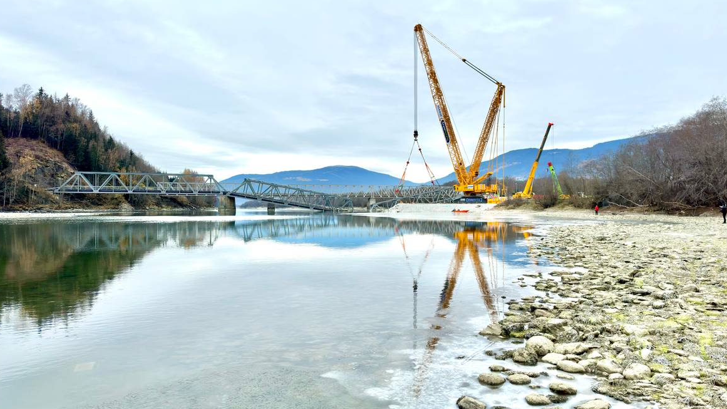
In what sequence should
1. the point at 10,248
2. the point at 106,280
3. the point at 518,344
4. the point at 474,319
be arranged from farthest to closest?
1. the point at 10,248
2. the point at 106,280
3. the point at 474,319
4. the point at 518,344

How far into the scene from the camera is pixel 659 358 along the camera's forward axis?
6139 mm

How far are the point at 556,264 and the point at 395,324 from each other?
10306 millimetres

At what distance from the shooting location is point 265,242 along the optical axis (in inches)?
1148

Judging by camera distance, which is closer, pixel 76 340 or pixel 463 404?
pixel 463 404

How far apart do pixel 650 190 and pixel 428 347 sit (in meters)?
60.6

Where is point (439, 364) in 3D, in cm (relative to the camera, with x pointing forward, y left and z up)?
(652, -115, -243)

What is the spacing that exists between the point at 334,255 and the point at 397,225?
91.2 feet

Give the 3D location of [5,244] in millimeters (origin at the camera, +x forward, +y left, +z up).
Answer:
(26017, 21352, -2397)

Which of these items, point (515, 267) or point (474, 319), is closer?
point (474, 319)

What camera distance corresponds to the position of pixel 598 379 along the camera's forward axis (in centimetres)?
564

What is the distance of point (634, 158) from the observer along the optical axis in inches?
2457

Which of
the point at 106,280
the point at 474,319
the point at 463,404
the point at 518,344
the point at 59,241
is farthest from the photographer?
the point at 59,241

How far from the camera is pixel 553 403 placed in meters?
5.07

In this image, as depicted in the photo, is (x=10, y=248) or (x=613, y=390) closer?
(x=613, y=390)

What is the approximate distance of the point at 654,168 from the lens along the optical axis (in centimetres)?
5633

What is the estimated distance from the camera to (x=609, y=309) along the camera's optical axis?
8.97 metres

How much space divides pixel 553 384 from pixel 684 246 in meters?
17.2

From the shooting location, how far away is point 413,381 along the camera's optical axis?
5.93 m

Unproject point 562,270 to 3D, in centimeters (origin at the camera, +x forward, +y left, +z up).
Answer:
(1458, -673, -225)

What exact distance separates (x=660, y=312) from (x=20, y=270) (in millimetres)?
20126

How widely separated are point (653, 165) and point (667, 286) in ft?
183

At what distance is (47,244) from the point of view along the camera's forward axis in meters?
26.0
